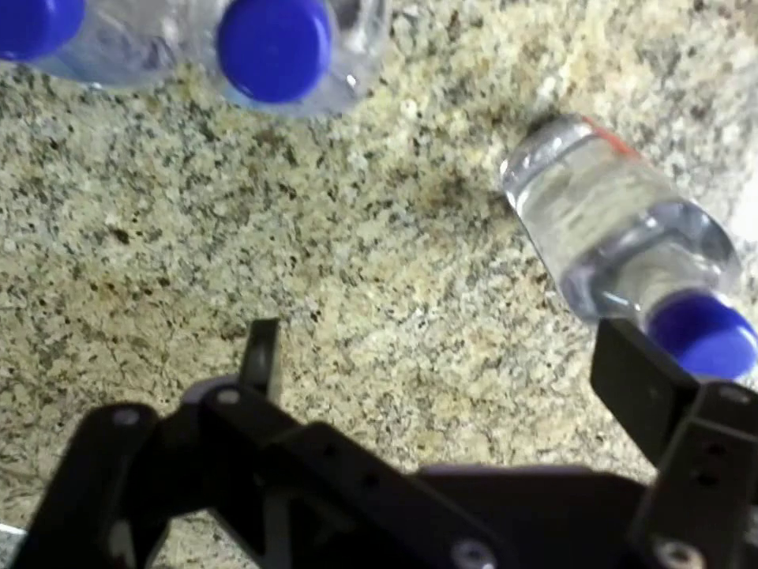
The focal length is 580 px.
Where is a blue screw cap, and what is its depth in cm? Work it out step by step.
Location: (275, 32)
Endpoints: (217, 51), (331, 51)
Span in the image = 331 - 217 = 114 px
Actual span ≈ 2.9 cm
Distance from the camera = focal length · actual span / span in the image = 580 · 2.9 / 114 = 14.8 cm
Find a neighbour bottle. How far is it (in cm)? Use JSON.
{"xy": [99, 42], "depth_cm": 17.7}
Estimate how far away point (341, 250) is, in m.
0.382
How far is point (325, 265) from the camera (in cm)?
38.8
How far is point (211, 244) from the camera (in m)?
0.382
